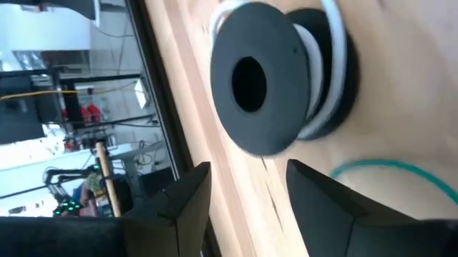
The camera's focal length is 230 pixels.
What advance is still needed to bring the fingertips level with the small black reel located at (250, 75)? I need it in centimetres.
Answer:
1.9 centimeters.
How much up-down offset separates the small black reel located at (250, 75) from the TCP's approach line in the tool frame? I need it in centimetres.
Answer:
Up 4.2 centimeters.
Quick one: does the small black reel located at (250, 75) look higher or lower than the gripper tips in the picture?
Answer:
Higher.
